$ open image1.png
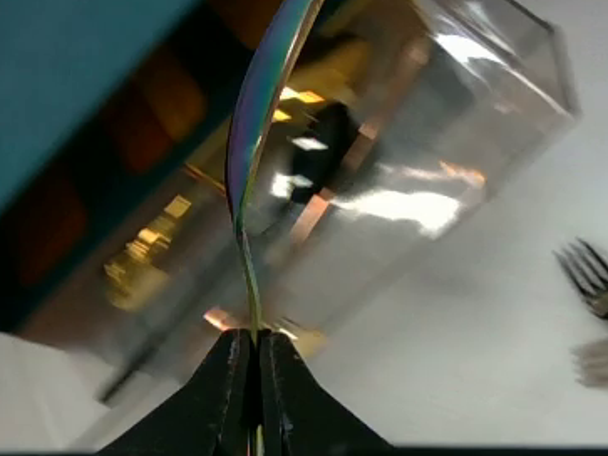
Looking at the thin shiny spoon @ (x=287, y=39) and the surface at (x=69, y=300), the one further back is the surface at (x=69, y=300).
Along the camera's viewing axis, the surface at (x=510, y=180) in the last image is 46.1 centimetres out.
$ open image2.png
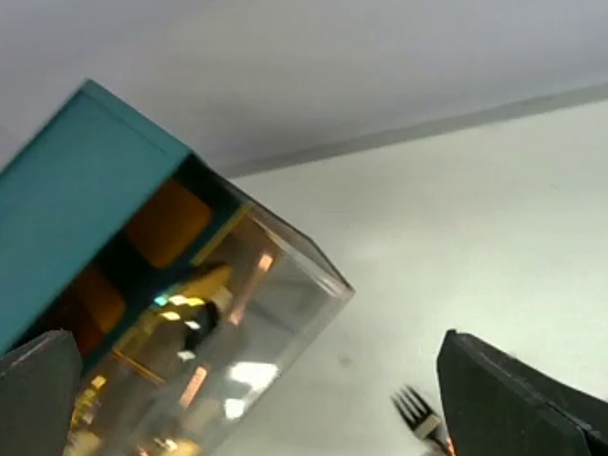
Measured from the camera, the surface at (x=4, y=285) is 52.0 centimetres away.
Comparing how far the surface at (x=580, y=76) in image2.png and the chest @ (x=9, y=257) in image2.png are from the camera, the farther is the surface at (x=580, y=76) in image2.png.
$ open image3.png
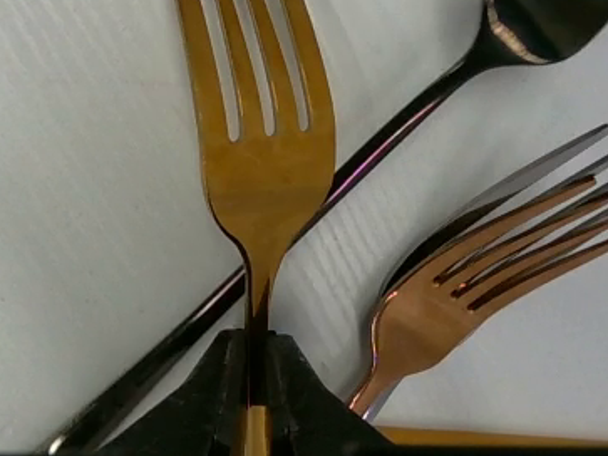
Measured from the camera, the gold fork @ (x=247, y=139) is 12.8 centimetres away.
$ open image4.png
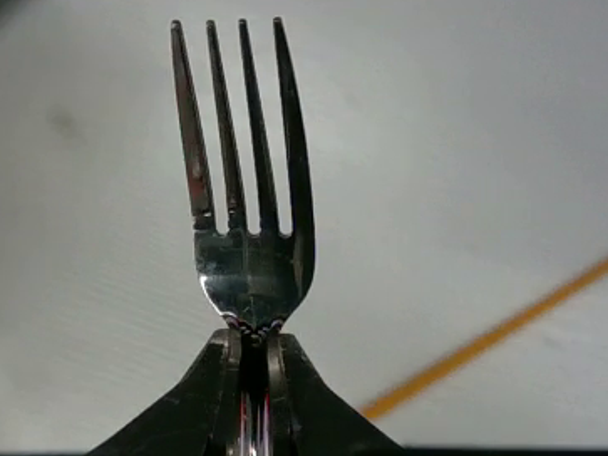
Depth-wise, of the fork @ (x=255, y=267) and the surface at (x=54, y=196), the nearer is the fork @ (x=255, y=267).
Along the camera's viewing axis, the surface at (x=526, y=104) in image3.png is 14.7 centimetres out.
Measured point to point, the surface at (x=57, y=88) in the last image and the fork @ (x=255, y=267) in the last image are 21.7 centimetres apart.
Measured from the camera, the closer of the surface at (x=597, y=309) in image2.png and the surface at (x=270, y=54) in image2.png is the surface at (x=597, y=309) in image2.png.
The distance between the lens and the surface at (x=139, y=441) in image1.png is 8.2 centimetres.
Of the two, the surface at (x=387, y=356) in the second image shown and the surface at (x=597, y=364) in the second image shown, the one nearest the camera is the surface at (x=597, y=364) in the second image shown.
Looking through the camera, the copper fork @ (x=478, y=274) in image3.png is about 15.0 centimetres away.
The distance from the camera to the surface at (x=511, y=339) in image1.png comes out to 42.4 centimetres.
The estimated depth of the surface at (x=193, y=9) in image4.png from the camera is 30.3 centimetres.
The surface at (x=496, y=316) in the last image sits 28.2 centimetres from the camera.
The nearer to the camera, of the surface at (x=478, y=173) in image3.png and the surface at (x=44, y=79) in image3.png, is the surface at (x=44, y=79) in image3.png.
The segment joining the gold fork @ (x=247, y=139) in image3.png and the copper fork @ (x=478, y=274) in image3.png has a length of 6.1 centimetres.
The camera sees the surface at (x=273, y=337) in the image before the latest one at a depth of 13.6 centimetres.
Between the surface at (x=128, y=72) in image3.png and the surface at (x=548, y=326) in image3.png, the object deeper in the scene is the surface at (x=548, y=326) in image3.png.
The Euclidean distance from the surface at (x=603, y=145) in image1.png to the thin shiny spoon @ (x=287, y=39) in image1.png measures 36.9 centimetres.
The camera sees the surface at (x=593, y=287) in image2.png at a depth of 53.5 centimetres.
